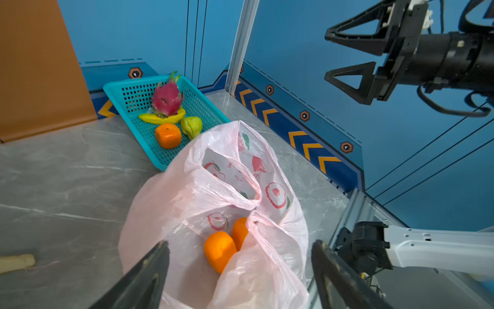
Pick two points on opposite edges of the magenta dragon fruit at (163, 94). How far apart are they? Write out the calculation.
Actual span ≈ 8.2 cm
Edges: (153, 96), (180, 92)
Span in pixels = √((180 − 153)² + (96 − 92)²) = 27 px
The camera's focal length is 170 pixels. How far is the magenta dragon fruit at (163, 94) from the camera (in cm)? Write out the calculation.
Depth = focal length × actual span / span in pixels = 170 × 8.2 / 27 = 51.6 cm
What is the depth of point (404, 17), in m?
0.202
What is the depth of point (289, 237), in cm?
32.3
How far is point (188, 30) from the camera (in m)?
0.609
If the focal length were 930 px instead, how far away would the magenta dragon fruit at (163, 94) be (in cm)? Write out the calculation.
Depth = focal length × actual span / span in pixels = 930 × 8.2 / 27 = 282.4 cm
